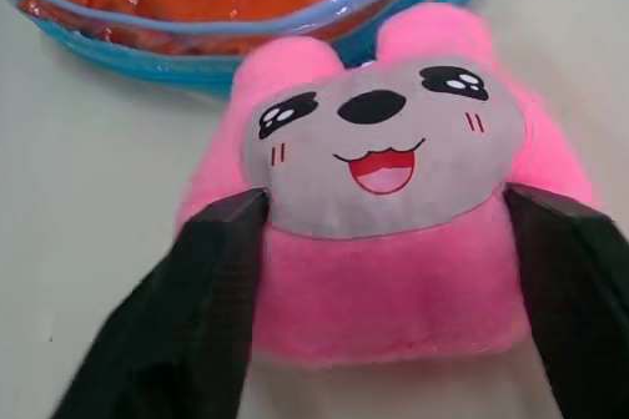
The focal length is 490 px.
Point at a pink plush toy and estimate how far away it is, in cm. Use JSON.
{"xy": [385, 161], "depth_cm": 9.1}
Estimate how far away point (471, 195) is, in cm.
9.0
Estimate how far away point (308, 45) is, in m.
0.138
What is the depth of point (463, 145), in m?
0.093
